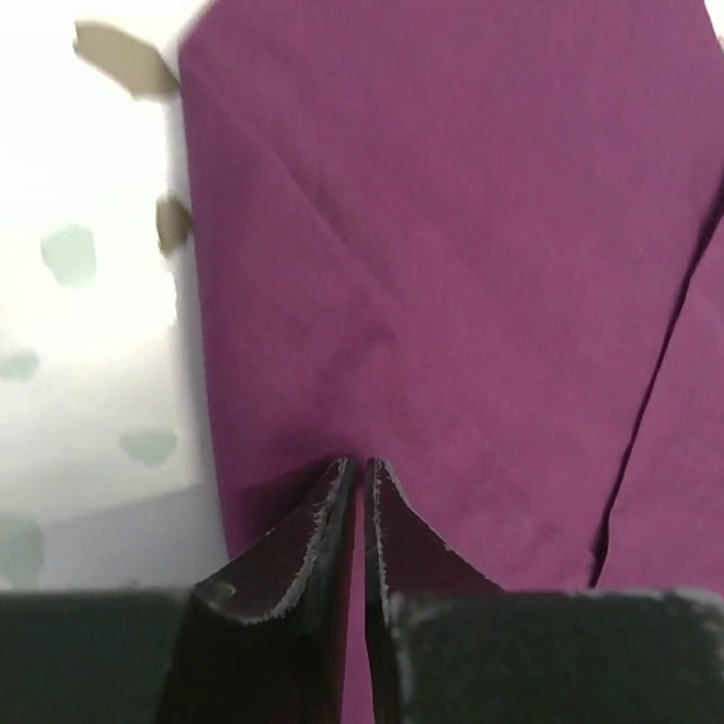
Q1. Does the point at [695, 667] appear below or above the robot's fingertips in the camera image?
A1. In the camera image, the point at [695, 667] is below the robot's fingertips.

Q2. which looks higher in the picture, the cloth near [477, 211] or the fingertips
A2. The cloth near [477, 211] is higher in the picture.

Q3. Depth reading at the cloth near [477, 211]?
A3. 18 cm, roughly.

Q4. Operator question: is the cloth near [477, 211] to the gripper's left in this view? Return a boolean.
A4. False

